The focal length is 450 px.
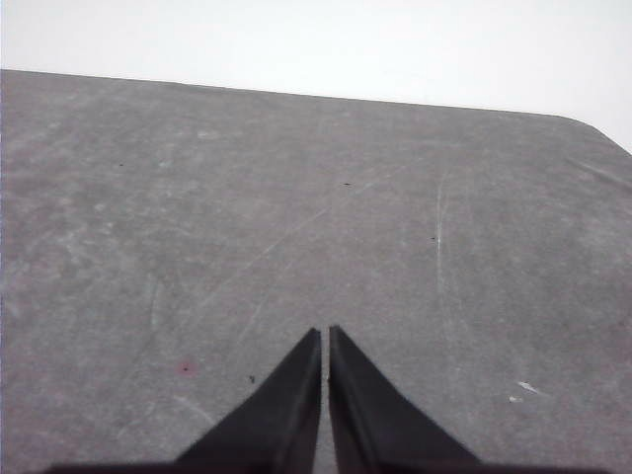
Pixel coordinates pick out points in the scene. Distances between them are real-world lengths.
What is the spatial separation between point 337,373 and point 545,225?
14.98 inches

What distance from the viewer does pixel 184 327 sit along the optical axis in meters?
0.275

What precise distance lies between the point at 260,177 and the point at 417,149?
0.209 metres

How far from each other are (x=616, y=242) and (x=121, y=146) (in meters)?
0.498

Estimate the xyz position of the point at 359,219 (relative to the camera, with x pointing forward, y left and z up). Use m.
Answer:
(0.399, -0.032, 0.014)

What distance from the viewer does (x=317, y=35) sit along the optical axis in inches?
25.54

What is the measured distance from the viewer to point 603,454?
8.94 inches

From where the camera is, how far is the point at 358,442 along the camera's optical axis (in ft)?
0.245

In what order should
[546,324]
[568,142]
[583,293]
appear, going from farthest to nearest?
[568,142], [583,293], [546,324]

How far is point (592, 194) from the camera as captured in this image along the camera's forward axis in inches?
18.99

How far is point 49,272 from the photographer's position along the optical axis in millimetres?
307

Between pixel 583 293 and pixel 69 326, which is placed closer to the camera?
pixel 69 326

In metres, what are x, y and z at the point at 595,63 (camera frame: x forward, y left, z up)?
(0.659, -0.399, 0.253)

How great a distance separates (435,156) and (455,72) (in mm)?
213

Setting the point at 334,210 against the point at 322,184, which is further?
the point at 322,184

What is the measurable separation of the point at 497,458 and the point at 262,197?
285 mm

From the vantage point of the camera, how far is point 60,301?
285mm

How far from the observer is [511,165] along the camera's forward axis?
1.739 feet

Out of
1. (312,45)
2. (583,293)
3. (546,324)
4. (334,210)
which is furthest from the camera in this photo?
(312,45)

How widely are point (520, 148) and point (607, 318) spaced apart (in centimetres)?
32.1

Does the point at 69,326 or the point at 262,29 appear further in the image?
the point at 262,29

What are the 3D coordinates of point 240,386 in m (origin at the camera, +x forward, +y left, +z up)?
(0.243, 0.046, -0.082)

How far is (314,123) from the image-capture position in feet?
1.949
